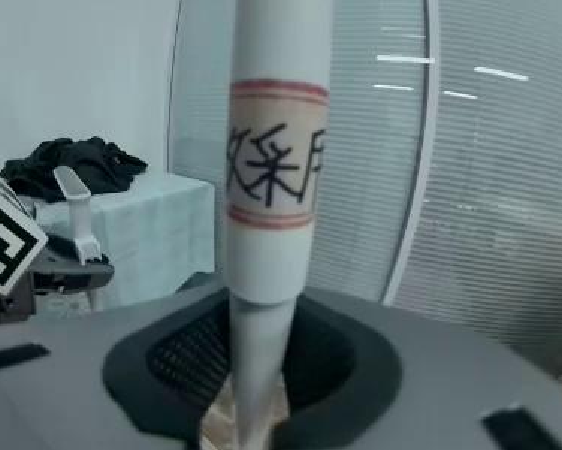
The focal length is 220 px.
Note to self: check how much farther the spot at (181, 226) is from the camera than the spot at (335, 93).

15.9 cm

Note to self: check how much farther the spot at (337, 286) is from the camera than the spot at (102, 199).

34.7 cm

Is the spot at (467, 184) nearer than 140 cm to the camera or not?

Yes

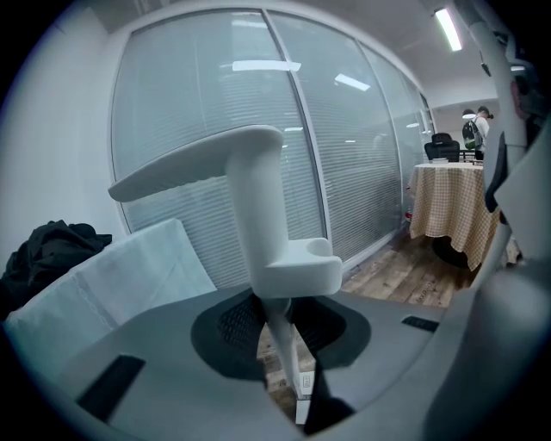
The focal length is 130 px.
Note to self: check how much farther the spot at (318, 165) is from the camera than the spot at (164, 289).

42.1 cm

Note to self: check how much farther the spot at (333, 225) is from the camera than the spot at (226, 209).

21.5 cm

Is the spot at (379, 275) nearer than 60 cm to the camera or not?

No

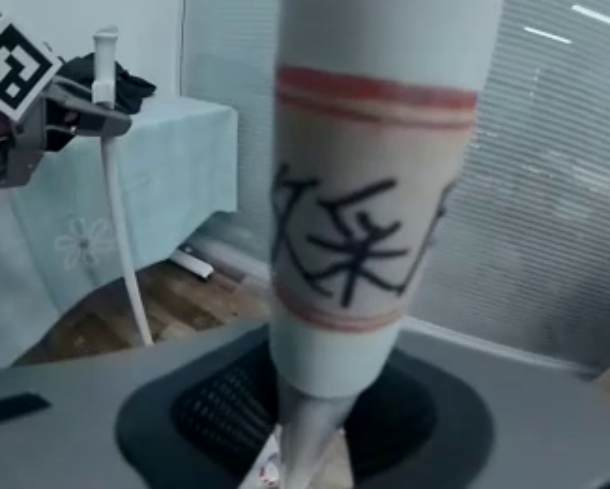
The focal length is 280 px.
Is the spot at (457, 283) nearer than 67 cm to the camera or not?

No

